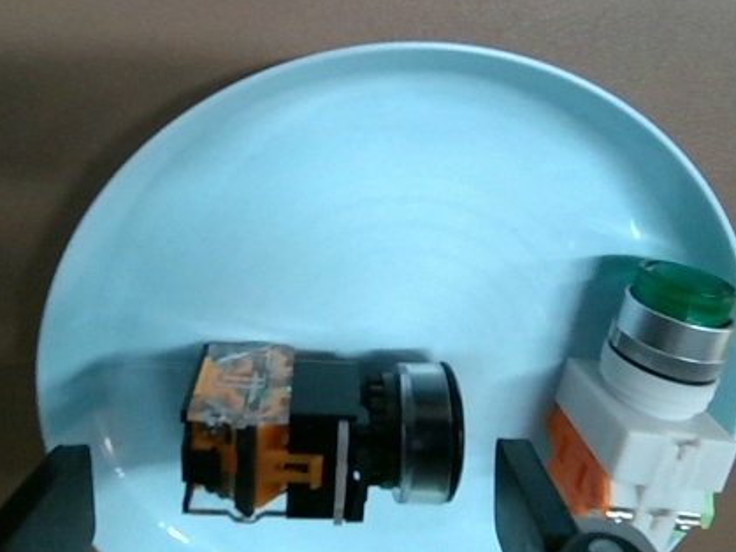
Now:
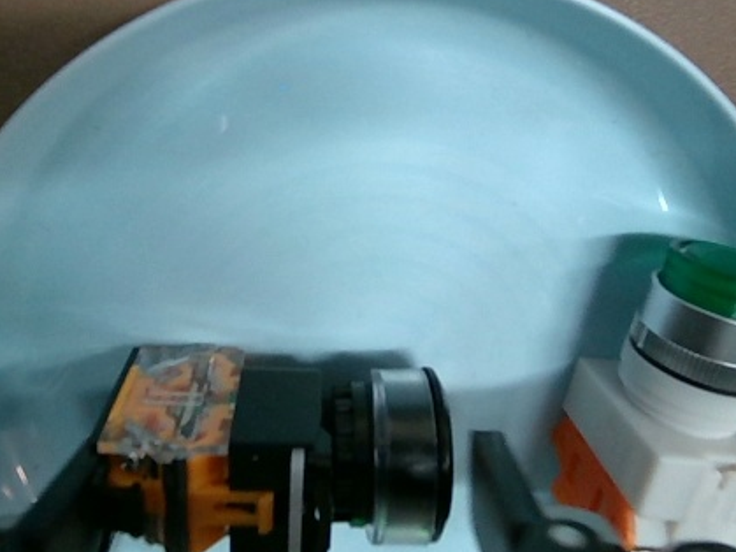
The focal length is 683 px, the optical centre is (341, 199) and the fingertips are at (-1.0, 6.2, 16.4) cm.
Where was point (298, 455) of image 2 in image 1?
[344, 426]
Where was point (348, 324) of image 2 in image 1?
[379, 327]
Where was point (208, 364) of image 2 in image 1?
[265, 358]
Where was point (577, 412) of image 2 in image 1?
[566, 403]
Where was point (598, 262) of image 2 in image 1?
[582, 278]
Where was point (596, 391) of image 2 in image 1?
[582, 384]
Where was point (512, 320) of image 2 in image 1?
[512, 325]
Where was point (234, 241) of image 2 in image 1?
[288, 258]
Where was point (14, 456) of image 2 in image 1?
[104, 430]
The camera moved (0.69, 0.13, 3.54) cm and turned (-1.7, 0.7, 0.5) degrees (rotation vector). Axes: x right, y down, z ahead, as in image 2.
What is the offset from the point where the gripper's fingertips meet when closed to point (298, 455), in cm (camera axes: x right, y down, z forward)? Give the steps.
Match in image 1: (344, 426)
Lens distortion: small
With the camera's turn undone = (344, 426) rotated by (1.7, -0.7, -0.5) degrees = (338, 404)
Parallax in y = 404 - 455 = -51 px
Pixels from centre = 404 - 199 = 205 px
Depth = (focal length * move down - pixels from centre * move ahead) / parallax = (683 * 0.13 - 205 * 3.54) / (-51) = (88.79 - 725.7) / (-51) = -636.91 / (-51) = 12.5 cm
Right of the camera = (x - centre x) * depth / focal length = (298 - 341) * 12.5 / 683 = -0.8 cm
Down from the camera = (y - centre y) * depth / focal length = (455 - 199) * 12.5 / 683 = 4.7 cm
Offset = (right, down, depth) - fingertips = (-0.8, 4.7, 12.5) - (-1.0, 6.2, 16.4) = (0.2, -1.5, -3.9) cm
Would closing now pinch that exact spot? no
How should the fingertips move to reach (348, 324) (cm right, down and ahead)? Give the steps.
Match in image 1: (379, 327)
Lens distortion: small
With the camera's turn undone = (379, 327) rotated by (1.7, -0.7, -0.5) degrees = (371, 306)
Parallax in x = 371 - 348 = 23 px
Pixels from centre = 371 - 341 = 30 px
Depth = (focal length * move right - pixels from centre * move ahead) / parallax = (683 * 0.69 - 30 * 3.54) / 23 = (471.27 - 106.2) / 23 = 365.07 / 23 = 15.9 cm
Right of the camera = (x - centre x) * depth / focal length = (348 - 341) * 15.9 / 683 = 0.2 cm
Down from the camera = (y - centre y) * depth / focal length = (324 - 199) * 15.9 / 683 = 2.9 cm
Offset = (right, down, depth) - fingertips = (0.2, 2.9, 15.9) - (-1.0, 6.2, 16.4) = (1.2, -3.3, -0.5) cm
Would closing now pinch that exact spot? no
